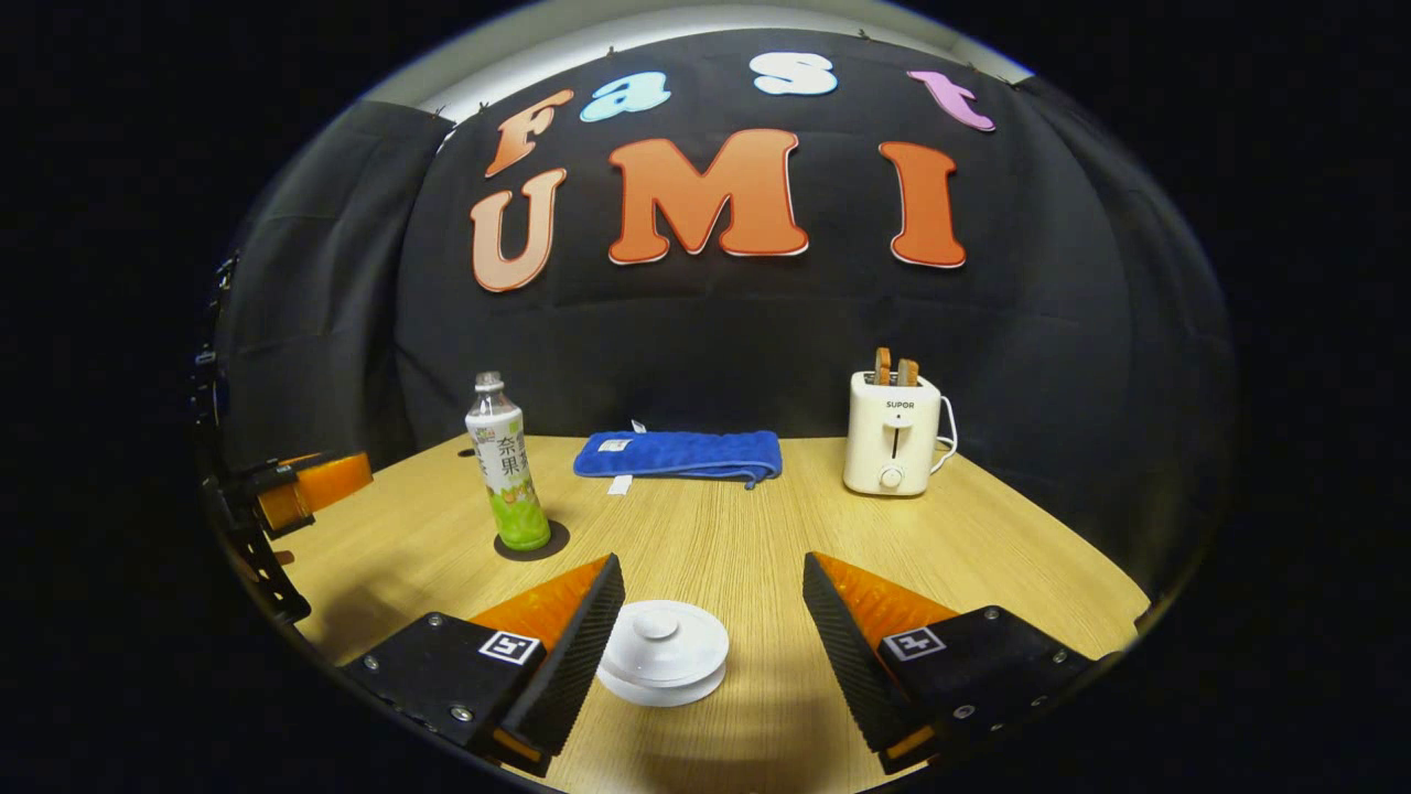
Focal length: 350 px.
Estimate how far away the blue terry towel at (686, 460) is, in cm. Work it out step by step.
Actual span ≈ 35.9 cm
Edges: (575, 460), (781, 460)
Apparent span = 781 - 575 = 206 px
Depth = focal length × actual span / apparent span = 350 × 35.9 / 206 = 61.0 cm
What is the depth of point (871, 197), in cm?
52.4
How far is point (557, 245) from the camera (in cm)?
65.0
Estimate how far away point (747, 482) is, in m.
0.517
